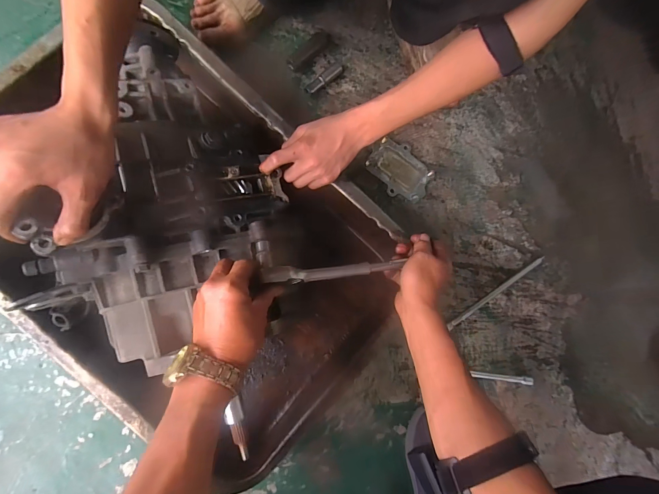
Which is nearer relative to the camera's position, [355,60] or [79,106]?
[79,106]

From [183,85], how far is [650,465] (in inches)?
41.06

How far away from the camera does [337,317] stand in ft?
1.854

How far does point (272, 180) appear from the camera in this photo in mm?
441

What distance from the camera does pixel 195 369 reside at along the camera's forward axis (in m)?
0.295

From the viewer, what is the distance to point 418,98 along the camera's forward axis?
0.402 meters

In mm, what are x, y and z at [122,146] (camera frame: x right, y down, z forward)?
(-236, -115, 377)

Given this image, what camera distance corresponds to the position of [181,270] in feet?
1.239

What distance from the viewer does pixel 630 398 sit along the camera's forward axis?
672 mm

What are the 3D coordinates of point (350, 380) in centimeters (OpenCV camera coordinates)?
(3.0, 18.8, 46.7)

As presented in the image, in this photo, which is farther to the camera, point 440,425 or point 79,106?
point 440,425

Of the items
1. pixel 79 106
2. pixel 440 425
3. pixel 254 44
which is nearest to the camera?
pixel 79 106

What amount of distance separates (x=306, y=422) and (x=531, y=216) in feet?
1.822

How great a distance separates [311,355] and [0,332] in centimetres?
47.7

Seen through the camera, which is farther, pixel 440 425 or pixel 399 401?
pixel 399 401

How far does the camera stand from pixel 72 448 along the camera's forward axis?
503mm

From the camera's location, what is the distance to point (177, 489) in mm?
240

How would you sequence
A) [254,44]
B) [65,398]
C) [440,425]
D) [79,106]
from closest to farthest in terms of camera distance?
[79,106] < [440,425] < [65,398] < [254,44]

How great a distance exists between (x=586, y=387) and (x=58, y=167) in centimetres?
84.8

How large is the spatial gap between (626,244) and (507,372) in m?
0.536

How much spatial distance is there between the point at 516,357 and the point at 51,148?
0.726 m

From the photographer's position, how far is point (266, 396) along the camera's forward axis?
538 mm

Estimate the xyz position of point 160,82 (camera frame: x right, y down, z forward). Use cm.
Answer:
(-22.3, -21.6, 43.7)
